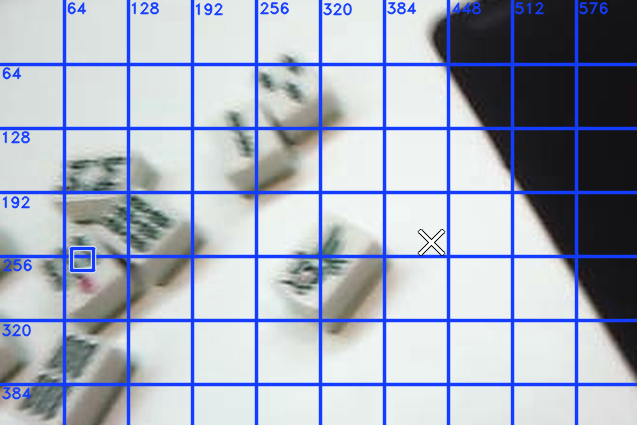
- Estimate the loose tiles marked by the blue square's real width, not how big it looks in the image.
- 46 mm.
